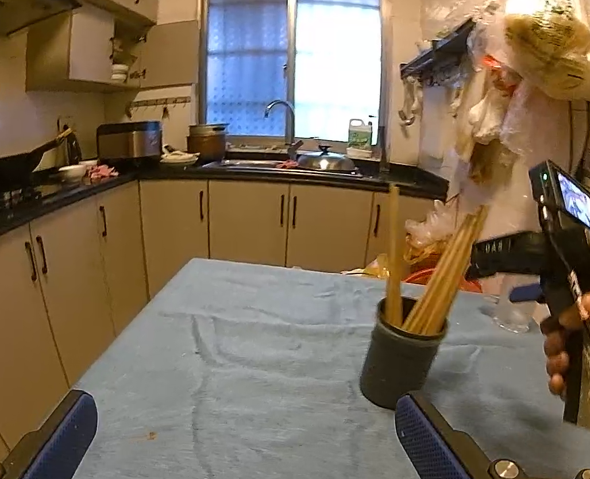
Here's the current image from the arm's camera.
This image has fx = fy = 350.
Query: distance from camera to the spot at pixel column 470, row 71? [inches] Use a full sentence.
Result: The spot at pixel column 470, row 71 sits 43.5 in from the camera.
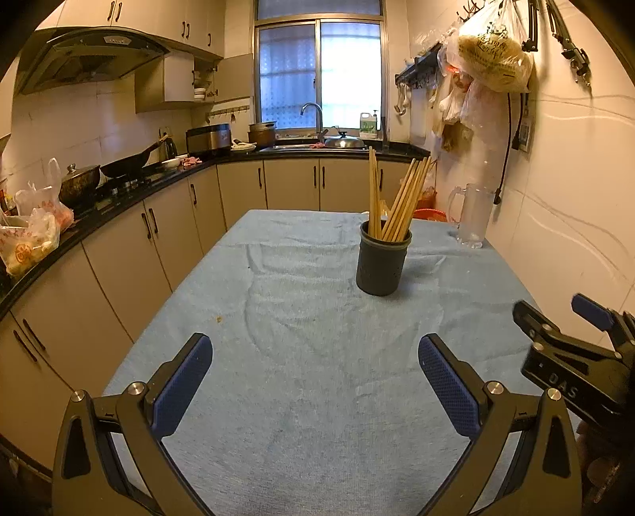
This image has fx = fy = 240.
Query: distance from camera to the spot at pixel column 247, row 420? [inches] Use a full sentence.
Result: The spot at pixel column 247, row 420 sits 8.3 in from the camera.
